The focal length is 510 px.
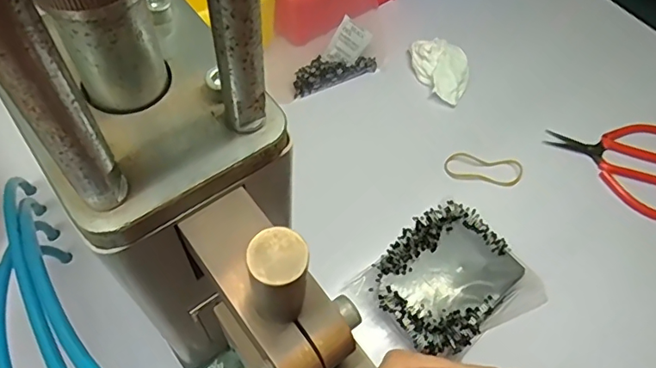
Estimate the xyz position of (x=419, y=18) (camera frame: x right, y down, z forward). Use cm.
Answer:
(12.0, -21.8, 67.0)

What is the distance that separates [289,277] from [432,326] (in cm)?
20.8

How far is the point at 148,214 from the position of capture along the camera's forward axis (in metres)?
0.134

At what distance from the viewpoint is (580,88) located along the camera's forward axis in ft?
1.907

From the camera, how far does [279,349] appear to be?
0.429 feet

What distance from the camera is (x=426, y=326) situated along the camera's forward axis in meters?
0.296

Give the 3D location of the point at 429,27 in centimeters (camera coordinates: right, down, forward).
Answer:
(13.3, -20.6, 67.0)

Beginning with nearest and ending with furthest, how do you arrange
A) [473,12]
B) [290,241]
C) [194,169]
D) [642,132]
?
[290,241] → [194,169] → [642,132] → [473,12]

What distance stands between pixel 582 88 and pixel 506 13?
12.1cm

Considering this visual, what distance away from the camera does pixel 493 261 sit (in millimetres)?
322

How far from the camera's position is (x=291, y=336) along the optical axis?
0.133 m

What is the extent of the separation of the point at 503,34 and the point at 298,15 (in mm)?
322

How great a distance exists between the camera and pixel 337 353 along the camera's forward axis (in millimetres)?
136

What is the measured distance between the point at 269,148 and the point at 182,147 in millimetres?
25

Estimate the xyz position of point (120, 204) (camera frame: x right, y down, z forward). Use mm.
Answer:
(-54, 5, 133)

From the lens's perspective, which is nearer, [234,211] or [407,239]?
[234,211]

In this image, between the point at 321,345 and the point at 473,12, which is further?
the point at 473,12

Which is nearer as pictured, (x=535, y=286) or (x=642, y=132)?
(x=535, y=286)

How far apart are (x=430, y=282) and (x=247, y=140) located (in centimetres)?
19.9

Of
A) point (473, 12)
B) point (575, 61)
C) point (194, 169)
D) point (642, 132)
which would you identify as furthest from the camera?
point (473, 12)

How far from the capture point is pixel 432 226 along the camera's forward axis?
327 mm

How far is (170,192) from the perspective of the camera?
0.137m

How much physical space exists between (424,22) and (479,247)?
1.402 feet
